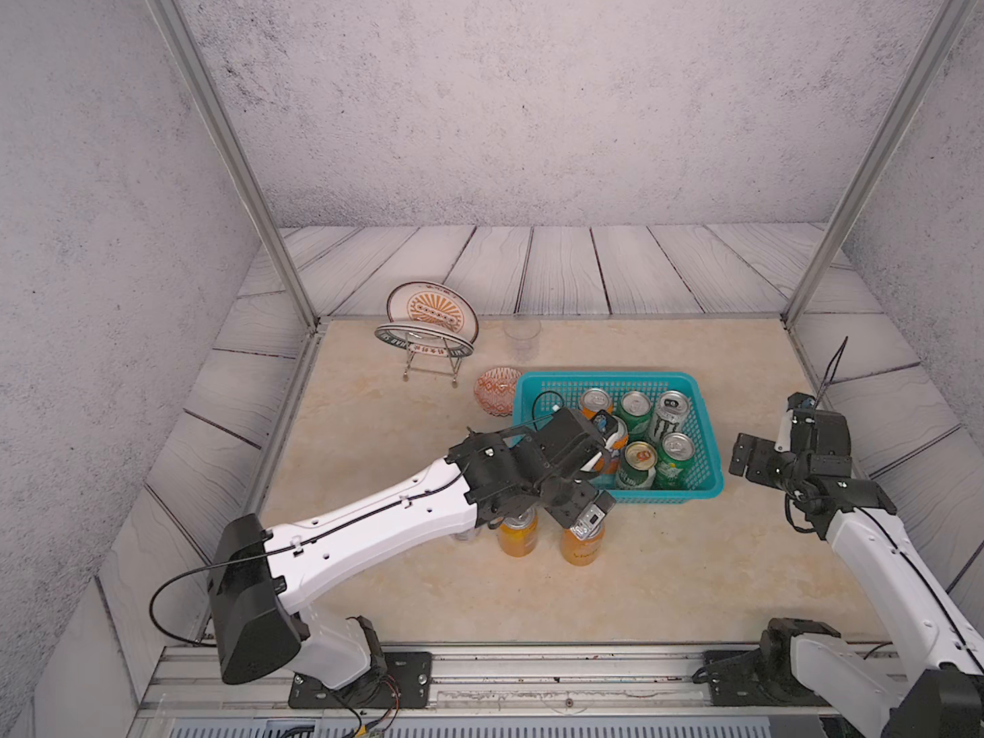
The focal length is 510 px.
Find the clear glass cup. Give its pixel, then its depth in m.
(524, 331), 1.091 m
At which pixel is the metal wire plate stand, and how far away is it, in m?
(444, 355), 1.087 m
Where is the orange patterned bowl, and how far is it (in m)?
(494, 388), 1.073 m
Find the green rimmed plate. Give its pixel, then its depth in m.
(414, 337), 1.026 m
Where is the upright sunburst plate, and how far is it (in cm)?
(425, 302), 105.5 cm
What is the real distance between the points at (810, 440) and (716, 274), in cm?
60.9
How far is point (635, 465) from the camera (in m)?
0.855
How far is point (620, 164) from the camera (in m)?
0.976
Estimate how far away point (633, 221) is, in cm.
106.6
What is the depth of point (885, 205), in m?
0.953
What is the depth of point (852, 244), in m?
1.047
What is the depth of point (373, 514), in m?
0.454
